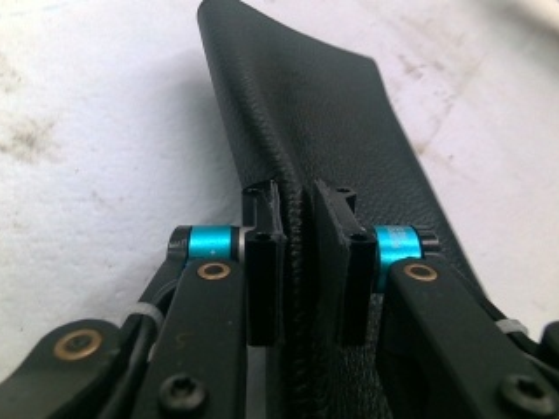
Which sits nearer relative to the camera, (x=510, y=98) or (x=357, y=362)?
(x=357, y=362)

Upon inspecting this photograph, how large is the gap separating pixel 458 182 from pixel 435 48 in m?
0.130

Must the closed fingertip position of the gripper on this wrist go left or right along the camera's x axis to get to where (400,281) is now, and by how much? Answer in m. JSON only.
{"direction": "right", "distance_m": 0.018}

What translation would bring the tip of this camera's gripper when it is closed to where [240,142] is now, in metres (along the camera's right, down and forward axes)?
(-0.017, -0.029, 0.007)

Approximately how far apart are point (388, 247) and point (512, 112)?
23.6 cm

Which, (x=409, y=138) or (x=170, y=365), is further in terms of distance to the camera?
(x=409, y=138)

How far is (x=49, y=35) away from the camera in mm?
146

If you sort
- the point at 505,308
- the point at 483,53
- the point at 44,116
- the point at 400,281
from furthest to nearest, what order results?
the point at 483,53 > the point at 505,308 > the point at 44,116 > the point at 400,281

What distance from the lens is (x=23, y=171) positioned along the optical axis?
0.370 ft

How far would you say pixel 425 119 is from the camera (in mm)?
217

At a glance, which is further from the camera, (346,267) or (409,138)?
(409,138)

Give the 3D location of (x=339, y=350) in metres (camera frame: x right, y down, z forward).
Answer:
(0.014, 0.034, 0.091)

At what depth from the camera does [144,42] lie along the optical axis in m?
0.164

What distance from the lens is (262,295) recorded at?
82mm

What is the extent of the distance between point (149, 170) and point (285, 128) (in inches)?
1.99

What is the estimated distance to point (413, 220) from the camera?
5.99 inches

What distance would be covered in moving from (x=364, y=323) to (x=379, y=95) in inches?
5.67

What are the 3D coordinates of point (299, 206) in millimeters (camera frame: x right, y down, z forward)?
(5, -1, 106)

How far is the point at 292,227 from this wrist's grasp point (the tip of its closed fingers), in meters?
0.013

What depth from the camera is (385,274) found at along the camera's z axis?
0.274 ft

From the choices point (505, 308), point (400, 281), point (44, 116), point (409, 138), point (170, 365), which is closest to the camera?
point (170, 365)

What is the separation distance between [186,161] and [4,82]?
0.068 metres

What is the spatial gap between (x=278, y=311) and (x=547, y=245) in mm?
175

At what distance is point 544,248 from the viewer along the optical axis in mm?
193

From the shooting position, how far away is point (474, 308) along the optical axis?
6.5cm

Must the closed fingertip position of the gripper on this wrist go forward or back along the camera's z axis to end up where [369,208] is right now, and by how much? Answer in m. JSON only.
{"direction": "forward", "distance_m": 0.027}

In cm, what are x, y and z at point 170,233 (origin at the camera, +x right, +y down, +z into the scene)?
(-3.5, 0.8, 12.1)
